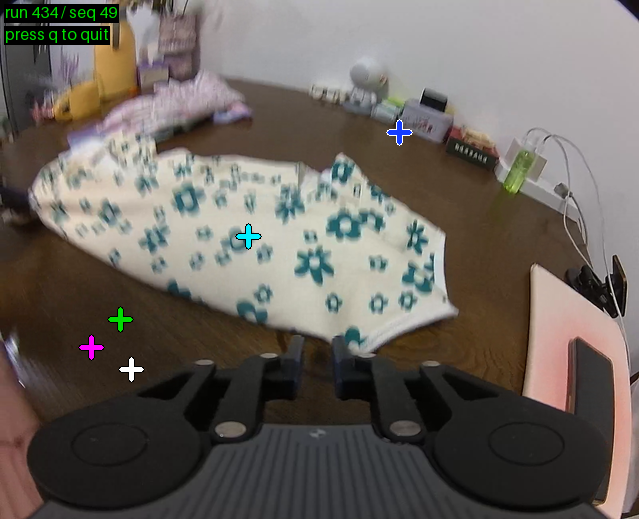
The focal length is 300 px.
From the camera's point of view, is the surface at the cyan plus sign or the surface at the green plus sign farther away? surface at the cyan plus sign
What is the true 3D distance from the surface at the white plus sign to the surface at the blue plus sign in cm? 59.3
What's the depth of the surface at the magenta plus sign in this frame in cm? 17.8
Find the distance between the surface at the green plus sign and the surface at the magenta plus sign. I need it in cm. 3.5
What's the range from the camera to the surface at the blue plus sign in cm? 54.6
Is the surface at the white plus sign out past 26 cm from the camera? No.
